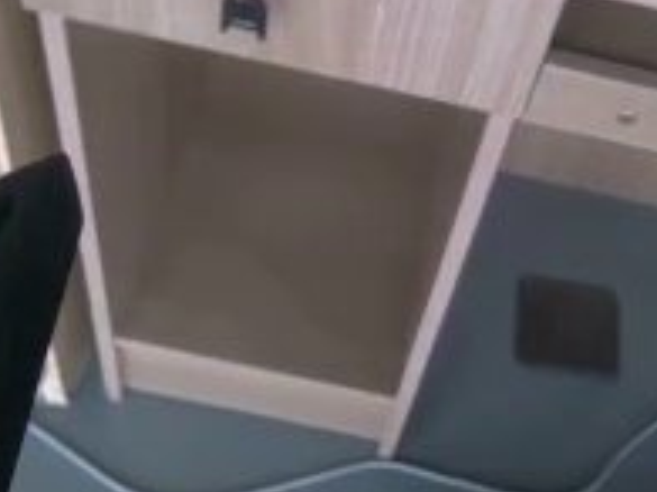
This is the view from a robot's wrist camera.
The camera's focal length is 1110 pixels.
In terms of distance to the camera, between pixel (480, 318) and pixel (335, 335) the larger belongs to pixel (480, 318).
Along the camera's viewing axis, the open cubby at pixel (284, 230) is 108.6cm out.
The z-distance from the camera to pixel (247, 271) is 105.9cm.
Taking depth into account, the open cubby at pixel (284, 230) and pixel (247, 271) are 5.8cm apart.
